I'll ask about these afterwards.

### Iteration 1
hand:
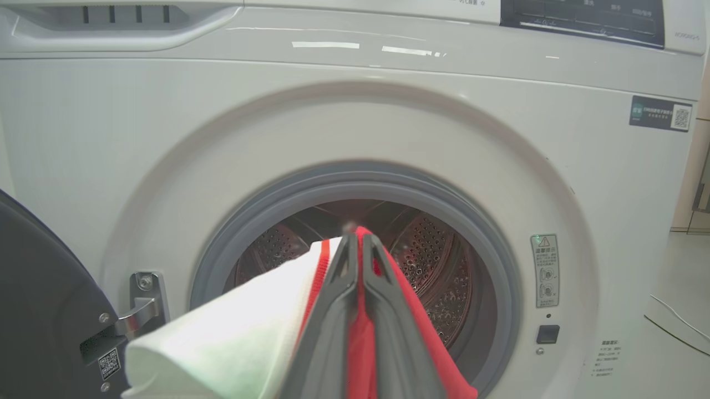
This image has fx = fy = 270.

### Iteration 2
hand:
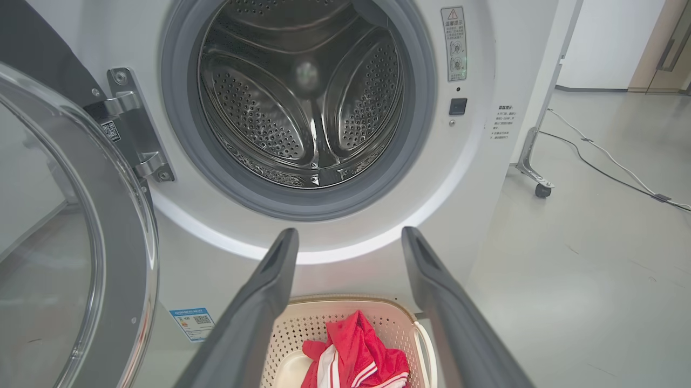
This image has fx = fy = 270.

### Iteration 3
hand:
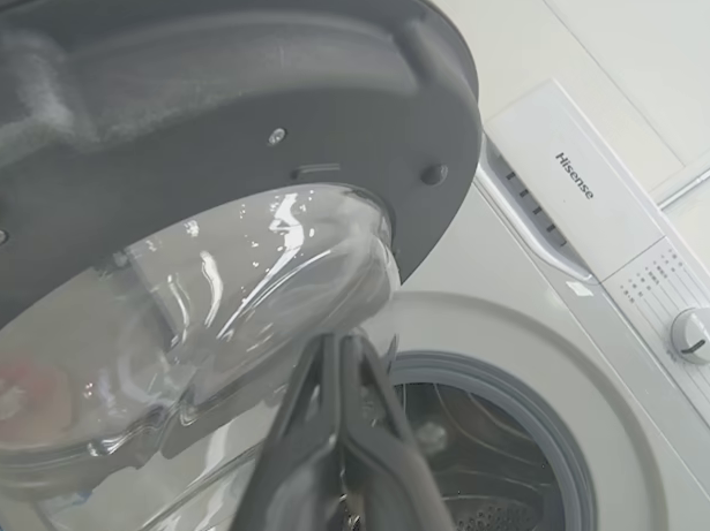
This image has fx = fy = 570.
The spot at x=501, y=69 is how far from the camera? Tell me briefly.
That's 0.905 m.
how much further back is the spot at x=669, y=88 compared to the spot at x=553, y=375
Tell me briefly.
Around 0.334 m deeper.
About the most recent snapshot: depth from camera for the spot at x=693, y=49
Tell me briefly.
Somewhere near 0.852 m.
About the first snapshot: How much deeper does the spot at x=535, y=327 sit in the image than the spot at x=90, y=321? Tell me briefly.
The spot at x=535, y=327 is 0.082 m farther back.
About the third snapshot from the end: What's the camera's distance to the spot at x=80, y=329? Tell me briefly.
It's roughly 0.164 m from the lens.
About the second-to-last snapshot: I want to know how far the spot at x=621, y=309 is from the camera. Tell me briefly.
Its depth is about 0.556 m.
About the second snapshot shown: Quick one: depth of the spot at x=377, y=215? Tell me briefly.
About 0.405 m.
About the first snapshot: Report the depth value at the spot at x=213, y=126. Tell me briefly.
Maybe 0.194 m.
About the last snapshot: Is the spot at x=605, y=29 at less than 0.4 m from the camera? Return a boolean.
False
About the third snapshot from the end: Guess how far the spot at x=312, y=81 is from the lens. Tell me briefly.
0.192 m from the camera.
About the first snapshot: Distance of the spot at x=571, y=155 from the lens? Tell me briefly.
The depth is 0.206 m.
